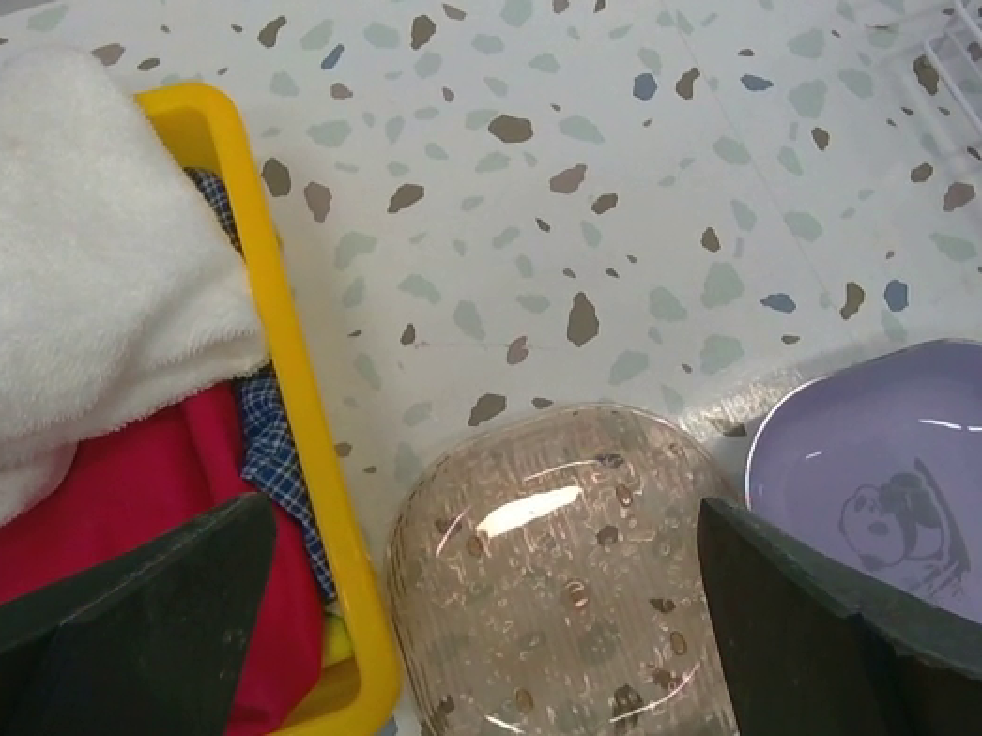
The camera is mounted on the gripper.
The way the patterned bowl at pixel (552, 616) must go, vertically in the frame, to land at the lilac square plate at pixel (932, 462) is up.
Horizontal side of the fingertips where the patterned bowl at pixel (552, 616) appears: right
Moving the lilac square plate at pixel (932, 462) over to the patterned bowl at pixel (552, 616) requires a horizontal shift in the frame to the left.
